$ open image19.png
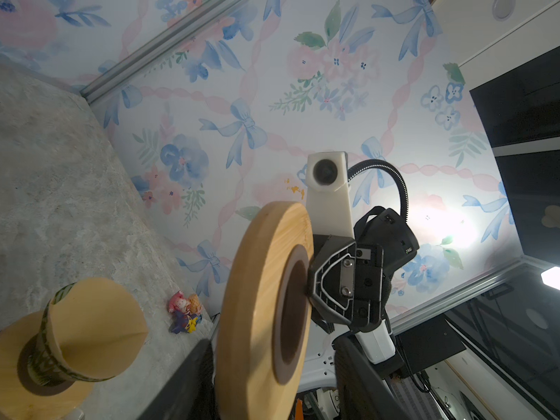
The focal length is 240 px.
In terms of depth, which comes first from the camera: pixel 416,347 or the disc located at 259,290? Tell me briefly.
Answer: The disc located at 259,290, by the look of it.
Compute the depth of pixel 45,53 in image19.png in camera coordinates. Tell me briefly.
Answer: Roughly 53.0 cm.
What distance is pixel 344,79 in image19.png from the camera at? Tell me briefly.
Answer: It's roughly 67.9 cm from the lens.
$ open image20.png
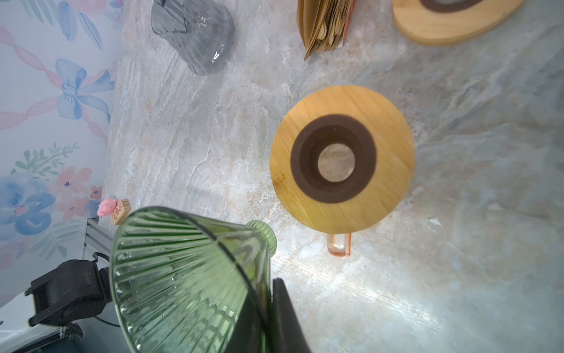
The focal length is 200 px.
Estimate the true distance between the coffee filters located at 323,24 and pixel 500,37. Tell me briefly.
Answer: Roughly 15.3 cm in a straight line.
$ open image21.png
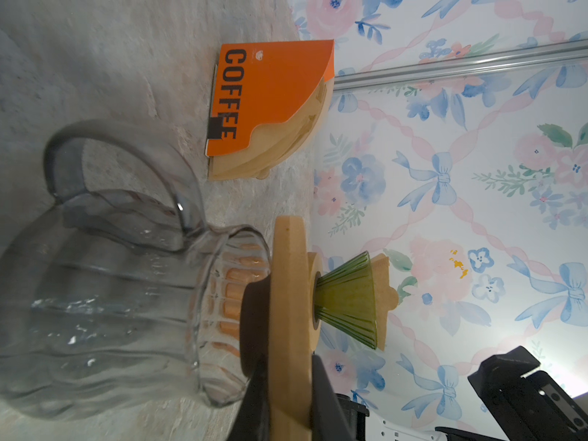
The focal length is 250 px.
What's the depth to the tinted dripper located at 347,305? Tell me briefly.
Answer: Somewhere near 24.0 cm.
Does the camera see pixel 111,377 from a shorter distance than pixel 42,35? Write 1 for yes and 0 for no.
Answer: 1
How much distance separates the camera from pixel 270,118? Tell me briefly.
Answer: It's about 23.2 cm away.
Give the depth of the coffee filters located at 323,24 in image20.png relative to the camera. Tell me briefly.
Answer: Somewhere near 21.1 cm.
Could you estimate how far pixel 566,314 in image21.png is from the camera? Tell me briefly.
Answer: Approximately 61.3 cm.
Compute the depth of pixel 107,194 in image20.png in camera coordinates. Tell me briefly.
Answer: 54.5 cm, roughly.
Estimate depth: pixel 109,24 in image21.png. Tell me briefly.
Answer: Estimated at 15.1 cm.
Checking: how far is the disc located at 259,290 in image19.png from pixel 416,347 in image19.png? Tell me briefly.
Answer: It's about 98.3 cm.
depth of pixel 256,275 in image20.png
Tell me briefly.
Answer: Estimated at 7.7 cm.
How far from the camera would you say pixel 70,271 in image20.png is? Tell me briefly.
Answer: Roughly 33.2 cm.
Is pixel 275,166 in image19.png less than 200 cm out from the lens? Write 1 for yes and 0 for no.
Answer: 1
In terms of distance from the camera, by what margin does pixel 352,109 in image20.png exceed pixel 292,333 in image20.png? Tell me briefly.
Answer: About 7.5 cm further away.
